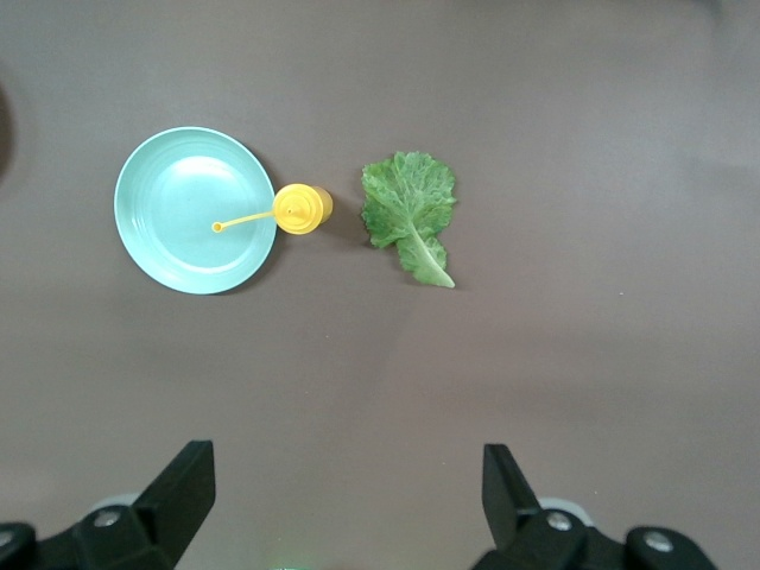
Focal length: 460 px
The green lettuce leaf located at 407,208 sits 415 millimeters from the gripper's fingertips.
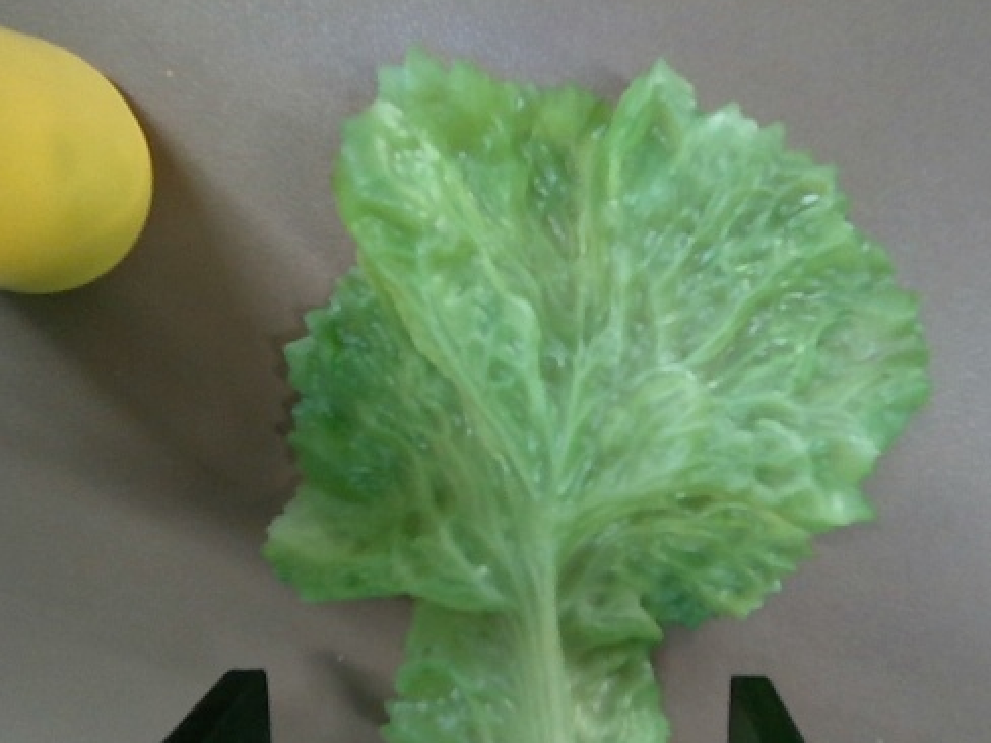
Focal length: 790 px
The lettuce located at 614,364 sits 75 millimeters from the gripper's fingertips.
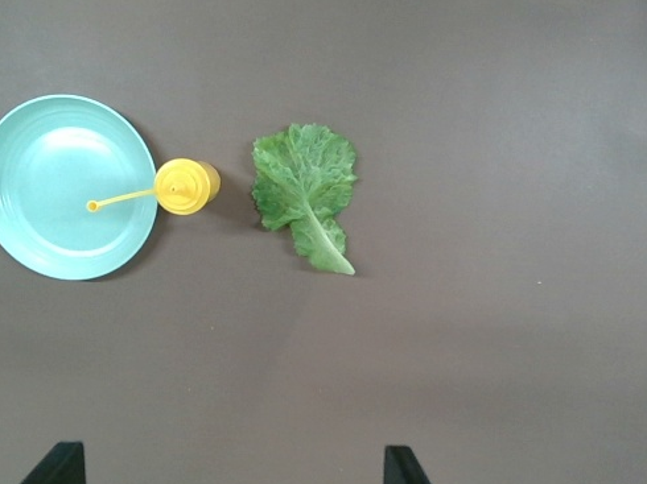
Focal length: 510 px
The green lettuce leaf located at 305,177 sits 420 millimeters from the gripper's fingertips.
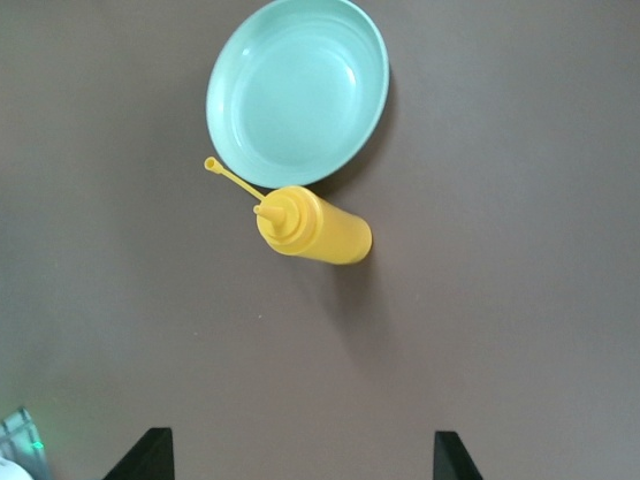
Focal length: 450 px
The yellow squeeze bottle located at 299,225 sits 159 millimeters from the gripper's fingertips.
